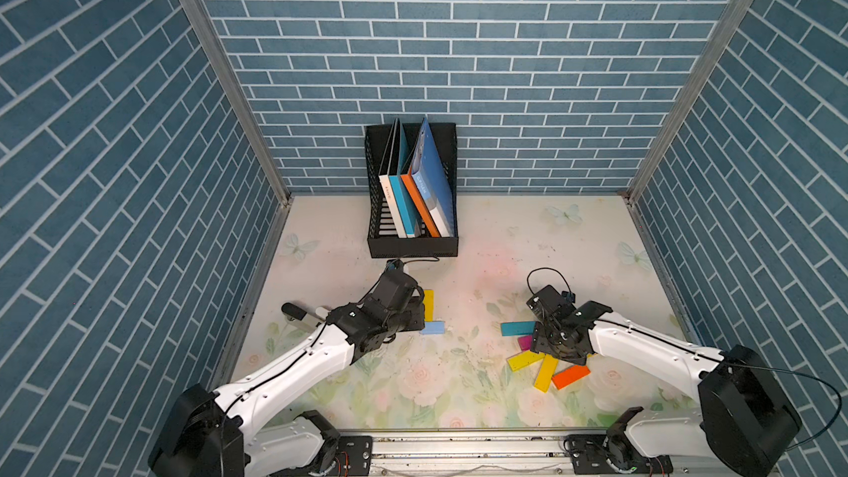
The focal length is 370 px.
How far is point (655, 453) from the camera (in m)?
0.61
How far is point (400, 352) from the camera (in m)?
0.90
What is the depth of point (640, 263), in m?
1.08
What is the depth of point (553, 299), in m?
0.71
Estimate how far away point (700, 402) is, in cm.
44.8
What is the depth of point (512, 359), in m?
0.88
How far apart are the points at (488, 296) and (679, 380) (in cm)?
55.0
